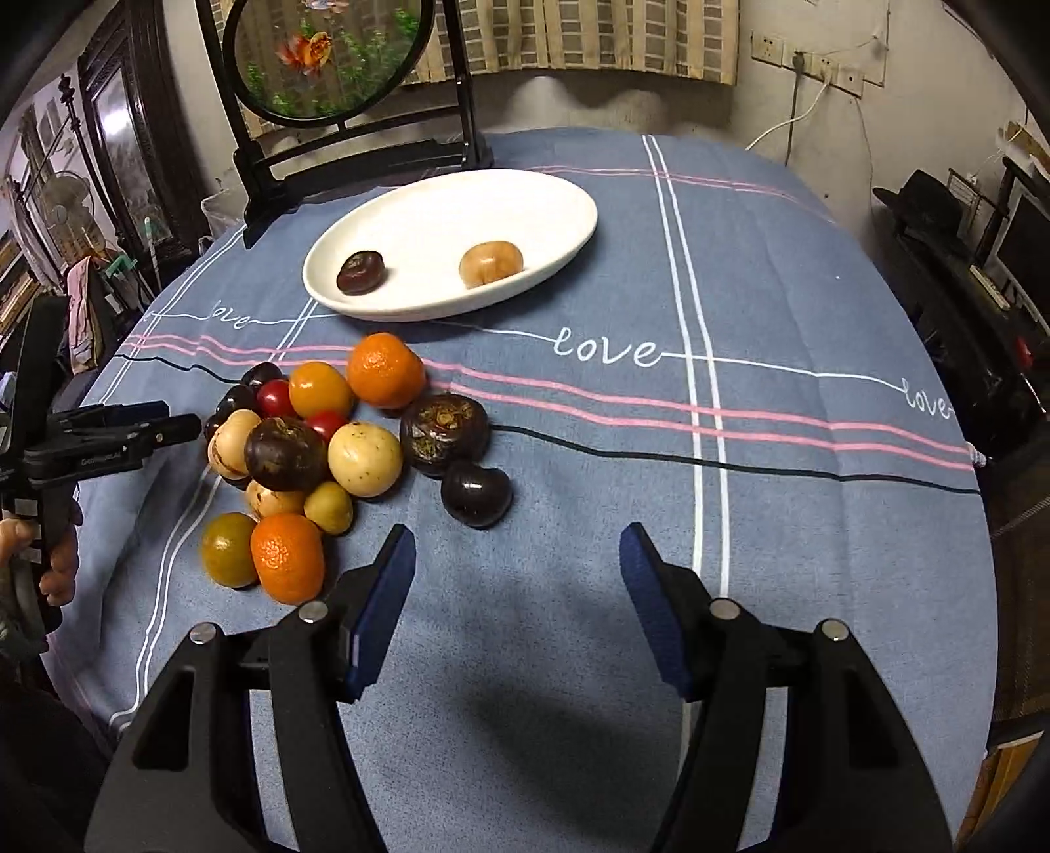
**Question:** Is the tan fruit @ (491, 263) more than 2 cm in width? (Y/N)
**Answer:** Y

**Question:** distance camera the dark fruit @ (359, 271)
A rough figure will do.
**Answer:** About 29 cm

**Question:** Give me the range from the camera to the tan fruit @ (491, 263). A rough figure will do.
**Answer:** About 25 cm

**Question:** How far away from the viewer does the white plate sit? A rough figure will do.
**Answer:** About 32 cm

